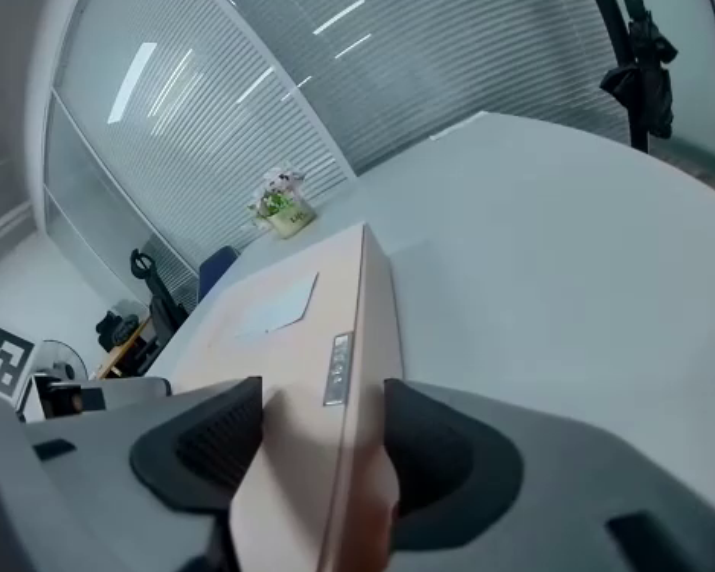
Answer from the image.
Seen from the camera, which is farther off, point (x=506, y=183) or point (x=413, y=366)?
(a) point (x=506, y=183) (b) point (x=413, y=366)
a
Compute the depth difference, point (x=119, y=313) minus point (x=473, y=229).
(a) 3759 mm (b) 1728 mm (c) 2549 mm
b
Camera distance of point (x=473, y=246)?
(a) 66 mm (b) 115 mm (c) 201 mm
c
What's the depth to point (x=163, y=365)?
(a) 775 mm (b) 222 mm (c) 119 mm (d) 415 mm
d
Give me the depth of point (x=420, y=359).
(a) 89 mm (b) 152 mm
b
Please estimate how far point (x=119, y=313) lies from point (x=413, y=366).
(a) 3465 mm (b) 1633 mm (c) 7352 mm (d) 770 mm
a
